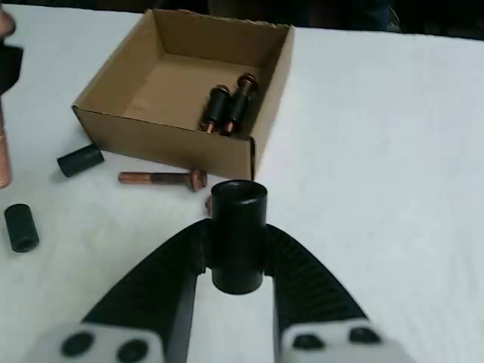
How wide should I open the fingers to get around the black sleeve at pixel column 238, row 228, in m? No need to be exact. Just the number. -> 0.02
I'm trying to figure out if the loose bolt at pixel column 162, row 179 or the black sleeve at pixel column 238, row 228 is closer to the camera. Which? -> black sleeve
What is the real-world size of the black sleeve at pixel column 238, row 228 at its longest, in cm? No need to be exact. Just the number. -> 4
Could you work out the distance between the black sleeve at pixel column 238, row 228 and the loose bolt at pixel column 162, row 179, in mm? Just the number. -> 177
